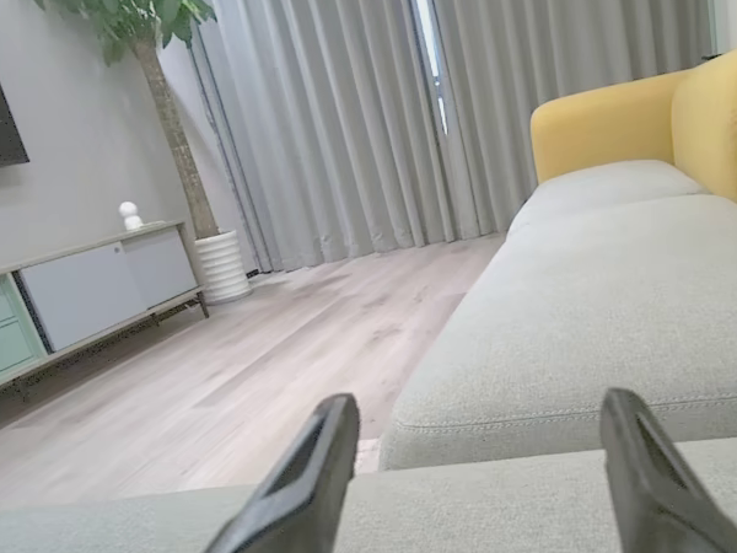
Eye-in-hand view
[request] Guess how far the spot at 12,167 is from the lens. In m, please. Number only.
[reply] 2.839
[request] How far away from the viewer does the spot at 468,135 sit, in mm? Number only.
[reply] 3608
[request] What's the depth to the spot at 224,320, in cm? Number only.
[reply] 305.1
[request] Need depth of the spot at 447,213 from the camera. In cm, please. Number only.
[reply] 375.3
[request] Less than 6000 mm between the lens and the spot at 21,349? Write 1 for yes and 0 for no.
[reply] 1
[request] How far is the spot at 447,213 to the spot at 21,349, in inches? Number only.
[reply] 91.1
